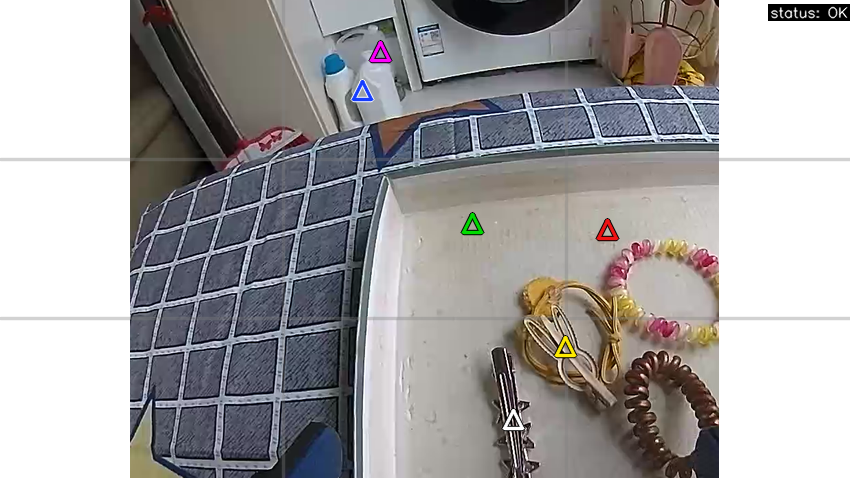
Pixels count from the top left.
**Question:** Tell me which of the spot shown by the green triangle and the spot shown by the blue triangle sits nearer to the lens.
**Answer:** The spot shown by the green triangle

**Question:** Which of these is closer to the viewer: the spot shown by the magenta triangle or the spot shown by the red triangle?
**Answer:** The spot shown by the red triangle

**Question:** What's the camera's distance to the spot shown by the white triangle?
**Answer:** About 17.0 cm

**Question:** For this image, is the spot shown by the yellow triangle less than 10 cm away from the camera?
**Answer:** No

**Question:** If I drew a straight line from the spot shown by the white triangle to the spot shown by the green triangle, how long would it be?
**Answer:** About 12.1 cm

